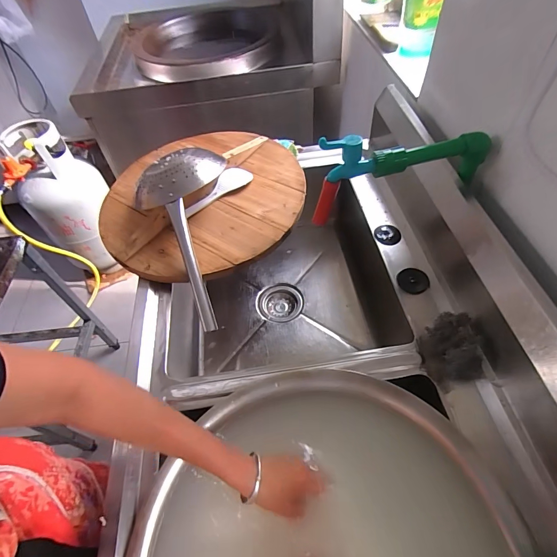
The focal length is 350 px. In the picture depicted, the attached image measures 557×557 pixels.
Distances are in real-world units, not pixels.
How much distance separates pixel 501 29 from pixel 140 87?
1091mm

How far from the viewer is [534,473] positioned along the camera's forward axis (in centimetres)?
42.7

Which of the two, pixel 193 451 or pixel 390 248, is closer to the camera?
pixel 193 451

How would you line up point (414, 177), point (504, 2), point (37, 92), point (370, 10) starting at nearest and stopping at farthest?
point (504, 2), point (414, 177), point (370, 10), point (37, 92)

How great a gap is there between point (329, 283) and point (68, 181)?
101.7cm

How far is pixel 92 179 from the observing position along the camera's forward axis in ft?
4.069

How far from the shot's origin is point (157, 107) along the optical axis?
1.252 metres

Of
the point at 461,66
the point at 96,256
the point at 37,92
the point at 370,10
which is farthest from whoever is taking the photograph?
the point at 37,92

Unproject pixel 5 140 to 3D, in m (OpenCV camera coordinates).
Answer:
(-0.911, -0.460, 1.153)

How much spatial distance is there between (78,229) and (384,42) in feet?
4.012

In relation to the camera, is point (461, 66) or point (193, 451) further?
point (461, 66)

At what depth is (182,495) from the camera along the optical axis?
0.438 meters

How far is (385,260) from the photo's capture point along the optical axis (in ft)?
2.200

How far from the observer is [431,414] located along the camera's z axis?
1.531ft

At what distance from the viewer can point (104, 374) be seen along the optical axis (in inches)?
14.06

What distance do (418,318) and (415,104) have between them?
522 millimetres

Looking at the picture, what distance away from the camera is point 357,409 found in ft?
1.676

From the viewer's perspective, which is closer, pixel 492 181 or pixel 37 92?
pixel 492 181

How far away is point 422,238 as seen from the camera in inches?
27.19

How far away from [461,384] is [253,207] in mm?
480

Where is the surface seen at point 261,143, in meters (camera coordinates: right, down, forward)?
(-0.039, -0.316, 0.807)

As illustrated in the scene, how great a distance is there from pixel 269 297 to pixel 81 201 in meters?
0.864

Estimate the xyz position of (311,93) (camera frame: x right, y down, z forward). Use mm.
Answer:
(120, -678, 1268)
